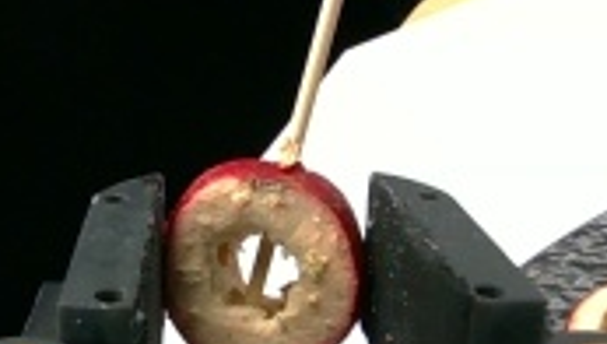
For the log: distance between the spot at pixel (601, 166) and the spot at pixel (601, 314), in meters? -> It comes to 0.108 m.
For the log: distance between the spot at pixel (12, 300) and the spot at pixel (464, 142), in meters? -> It comes to 1.083 m.
For the log: distance between the spot at pixel (236, 110) and the spot at pixel (8, 240), in meters? -> It comes to 0.499 m.
From this vantage point, how far off is the spot at pixel (12, 300), in meters? -> Looks like 1.247 m.
How far is the spot at pixel (363, 96) from where the picture was taken, in meters? -> Looks like 0.508 m.
